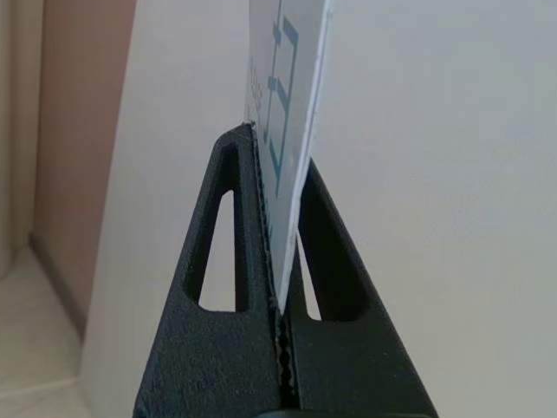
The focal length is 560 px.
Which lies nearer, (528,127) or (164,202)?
(528,127)

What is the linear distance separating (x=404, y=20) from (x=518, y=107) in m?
0.069

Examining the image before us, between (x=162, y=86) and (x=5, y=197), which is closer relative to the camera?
(x=162, y=86)

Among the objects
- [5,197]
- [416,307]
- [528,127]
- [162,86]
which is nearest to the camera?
[528,127]

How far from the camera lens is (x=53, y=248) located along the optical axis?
3.322 ft

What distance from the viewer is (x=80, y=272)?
3.066ft

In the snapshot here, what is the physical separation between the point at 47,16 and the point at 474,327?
743 millimetres

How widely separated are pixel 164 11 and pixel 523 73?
0.930 ft

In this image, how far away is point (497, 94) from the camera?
0.268 metres

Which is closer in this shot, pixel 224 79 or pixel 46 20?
pixel 224 79

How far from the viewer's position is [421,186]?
1.031 ft

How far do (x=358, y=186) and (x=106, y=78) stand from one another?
482 millimetres

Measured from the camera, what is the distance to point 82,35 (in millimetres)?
717

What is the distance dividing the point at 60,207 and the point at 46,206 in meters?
0.069

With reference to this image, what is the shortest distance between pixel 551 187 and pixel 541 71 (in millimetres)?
52

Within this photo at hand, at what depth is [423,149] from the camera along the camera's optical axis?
0.305 metres

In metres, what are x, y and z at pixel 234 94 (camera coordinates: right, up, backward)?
(-0.033, 0.083, -0.399)

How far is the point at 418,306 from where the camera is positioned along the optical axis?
0.345 meters

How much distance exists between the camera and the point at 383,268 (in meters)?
0.354

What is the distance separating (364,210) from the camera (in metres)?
0.350

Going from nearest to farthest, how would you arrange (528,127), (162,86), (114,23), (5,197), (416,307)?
(528,127) < (416,307) < (162,86) < (114,23) < (5,197)

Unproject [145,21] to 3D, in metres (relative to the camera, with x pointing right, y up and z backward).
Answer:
(-0.115, 0.162, -0.462)

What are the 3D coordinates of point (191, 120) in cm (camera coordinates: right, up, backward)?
(-7.3, 7.3, -45.0)
